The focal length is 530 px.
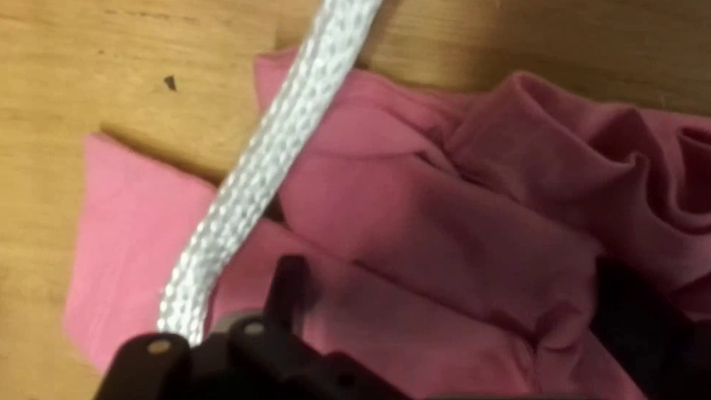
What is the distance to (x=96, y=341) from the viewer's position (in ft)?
0.614

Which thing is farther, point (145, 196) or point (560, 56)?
point (145, 196)

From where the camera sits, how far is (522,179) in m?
0.151

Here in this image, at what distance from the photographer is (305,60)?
14.6cm

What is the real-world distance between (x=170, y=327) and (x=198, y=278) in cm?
2.0

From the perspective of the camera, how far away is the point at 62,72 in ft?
0.530

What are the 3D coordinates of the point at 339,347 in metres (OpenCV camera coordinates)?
(-0.005, 0.046, 0.166)

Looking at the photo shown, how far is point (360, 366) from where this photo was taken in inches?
3.74

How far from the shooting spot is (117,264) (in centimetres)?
17.7

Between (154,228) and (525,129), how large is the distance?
0.117 meters

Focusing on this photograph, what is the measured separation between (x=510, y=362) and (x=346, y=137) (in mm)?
83

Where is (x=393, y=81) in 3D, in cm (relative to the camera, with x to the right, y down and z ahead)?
(1.1, -3.4, 15.4)

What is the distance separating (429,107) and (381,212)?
3.4 centimetres

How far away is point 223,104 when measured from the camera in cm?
16.1

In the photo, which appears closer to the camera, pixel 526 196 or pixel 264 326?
pixel 264 326

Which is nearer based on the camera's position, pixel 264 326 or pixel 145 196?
pixel 264 326

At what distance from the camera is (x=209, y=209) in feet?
0.529
